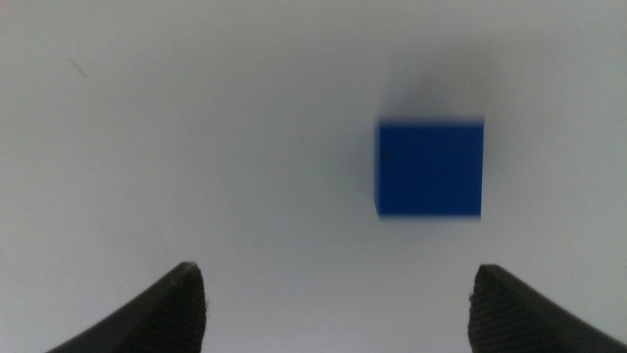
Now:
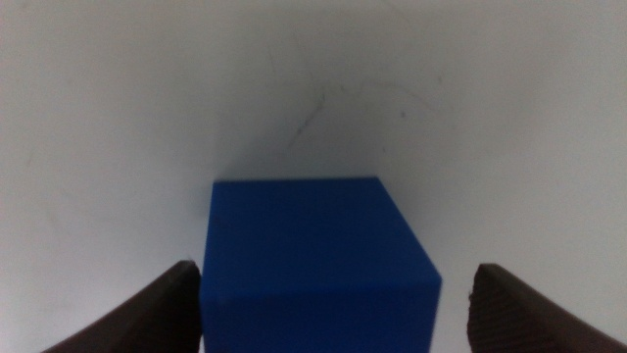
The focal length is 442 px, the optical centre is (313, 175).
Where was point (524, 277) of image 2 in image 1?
[573, 195]
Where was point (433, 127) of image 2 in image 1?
[494, 87]
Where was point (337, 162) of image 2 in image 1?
[439, 106]
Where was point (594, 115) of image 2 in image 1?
[597, 80]
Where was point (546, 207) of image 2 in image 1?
[579, 143]
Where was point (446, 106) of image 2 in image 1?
[500, 73]
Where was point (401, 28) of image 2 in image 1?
[471, 33]
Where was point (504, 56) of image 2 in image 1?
[530, 43]
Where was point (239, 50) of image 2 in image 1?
[388, 46]
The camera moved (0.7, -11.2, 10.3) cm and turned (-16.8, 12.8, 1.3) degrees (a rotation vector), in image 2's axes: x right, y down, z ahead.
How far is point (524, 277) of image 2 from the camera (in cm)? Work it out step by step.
Match in image 1: (573, 195)
Lens distortion: small
Without the rotation = (573, 195) rotated by (16.8, -12.8, -1.3) degrees = (458, 63)
Disparity in y = 63 - 277 = -214 px
Pixels from centre = 63 - 175 = -112 px
Depth = (focal length × move down - pixels from centre × move ahead) / disparity = (442 × (-11.2) - (-112) × 10.3) / (-214) = (-4950.4 - (-1153.6)) / (-214) = -3796.8 / (-214) = 17.7 cm
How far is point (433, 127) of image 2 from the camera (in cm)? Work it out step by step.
Match in image 1: (494, 87)
Lens distortion: small
Without the rotation = (494, 87) rotated by (16.8, -12.8, -1.3) degrees = (395, -53)
Disparity in y = -53 - 127 = -180 px
Pixels from centre = -53 - 175 = -228 px
Depth = (focal length × move down - pixels from centre × move ahead) / disparity = (442 × (-11.2) - (-228) × 10.3) / (-180) = (-4950.4 - (-2348.4)) / (-180) = -2602 / (-180) = 14.5 cm
